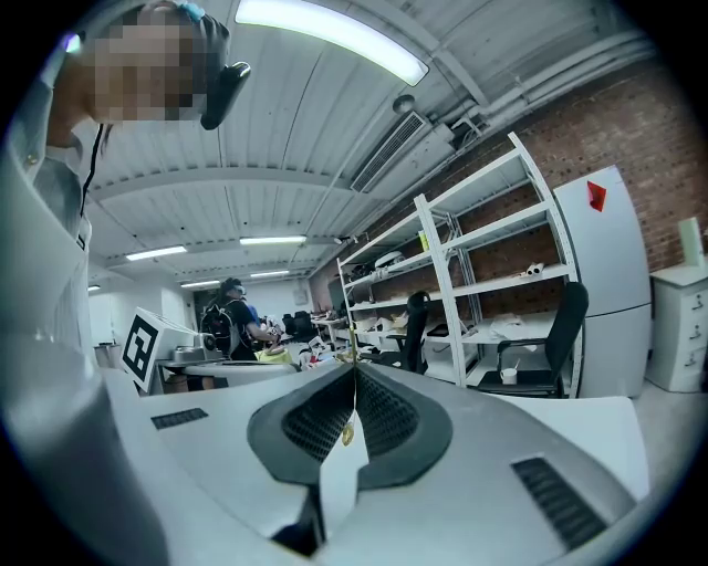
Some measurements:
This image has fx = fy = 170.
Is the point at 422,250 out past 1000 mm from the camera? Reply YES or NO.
YES
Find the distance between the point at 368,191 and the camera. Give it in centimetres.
approximately 230 cm
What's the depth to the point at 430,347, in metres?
approximately 2.29 m
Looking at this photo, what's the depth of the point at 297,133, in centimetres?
approximately 139 cm
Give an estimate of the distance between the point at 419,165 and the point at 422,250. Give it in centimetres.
approximately 116 cm
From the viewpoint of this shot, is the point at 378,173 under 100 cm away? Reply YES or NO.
NO
